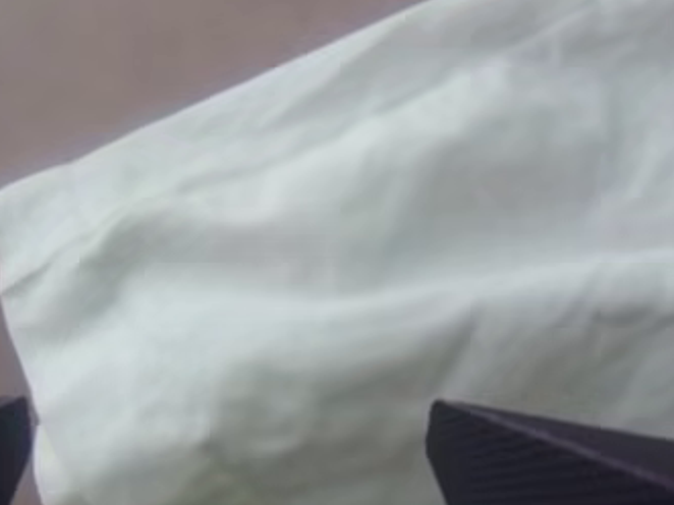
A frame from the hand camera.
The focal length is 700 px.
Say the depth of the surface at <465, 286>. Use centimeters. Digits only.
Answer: 19
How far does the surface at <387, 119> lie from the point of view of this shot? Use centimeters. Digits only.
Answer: 20
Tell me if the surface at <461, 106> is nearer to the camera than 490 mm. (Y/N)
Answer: Y
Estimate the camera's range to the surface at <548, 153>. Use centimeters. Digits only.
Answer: 20
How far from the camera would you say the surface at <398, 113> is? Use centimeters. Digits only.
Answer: 20
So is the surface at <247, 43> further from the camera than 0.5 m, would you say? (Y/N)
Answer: N
